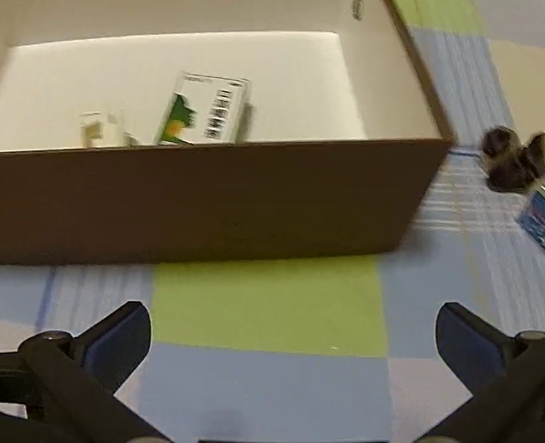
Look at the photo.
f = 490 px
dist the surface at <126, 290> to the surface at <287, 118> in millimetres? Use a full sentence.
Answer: Taking depth into account, the surface at <126, 290> and the surface at <287, 118> are 179 millimeters apart.
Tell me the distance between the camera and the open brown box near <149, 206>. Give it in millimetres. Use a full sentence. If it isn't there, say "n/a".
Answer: The open brown box near <149, 206> has a depth from the camera of 246 millimeters.
